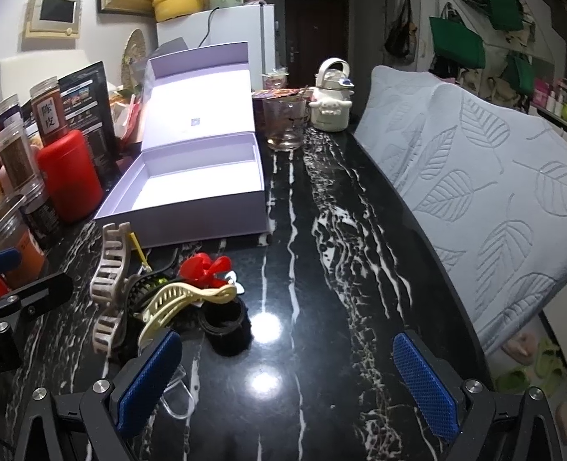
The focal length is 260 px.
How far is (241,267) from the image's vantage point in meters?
0.273

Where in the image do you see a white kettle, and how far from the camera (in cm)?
[331, 103], 55.5 cm

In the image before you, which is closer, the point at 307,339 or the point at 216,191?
the point at 307,339

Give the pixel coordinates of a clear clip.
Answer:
(178, 391)

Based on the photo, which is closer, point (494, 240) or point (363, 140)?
point (494, 240)

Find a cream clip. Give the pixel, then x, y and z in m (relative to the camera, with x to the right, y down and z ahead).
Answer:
(185, 300), at (-0.084, 0.057, 0.201)

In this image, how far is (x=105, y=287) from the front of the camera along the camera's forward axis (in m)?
0.184

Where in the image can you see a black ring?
[226, 329]

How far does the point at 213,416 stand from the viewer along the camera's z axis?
151mm

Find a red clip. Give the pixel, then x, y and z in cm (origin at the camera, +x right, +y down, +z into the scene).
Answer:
(206,268), at (-6.9, 3.3, 22.1)

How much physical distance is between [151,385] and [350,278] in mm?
219

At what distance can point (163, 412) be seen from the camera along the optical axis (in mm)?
149

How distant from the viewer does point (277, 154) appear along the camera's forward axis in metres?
0.511

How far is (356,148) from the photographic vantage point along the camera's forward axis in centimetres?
54.4

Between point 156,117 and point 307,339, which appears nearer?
point 307,339

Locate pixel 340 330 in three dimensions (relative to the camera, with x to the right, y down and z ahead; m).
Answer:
(0.050, 0.087, 0.210)

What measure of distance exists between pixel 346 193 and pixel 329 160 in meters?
0.126

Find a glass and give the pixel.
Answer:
[285, 124]

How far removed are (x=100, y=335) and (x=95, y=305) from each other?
0.074 meters

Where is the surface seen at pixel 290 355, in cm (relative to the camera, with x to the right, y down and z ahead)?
(0.6, 10.2, 19.3)

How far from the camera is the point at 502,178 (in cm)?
29.5

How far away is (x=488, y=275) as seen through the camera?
0.957 ft

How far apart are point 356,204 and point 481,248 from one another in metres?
0.215
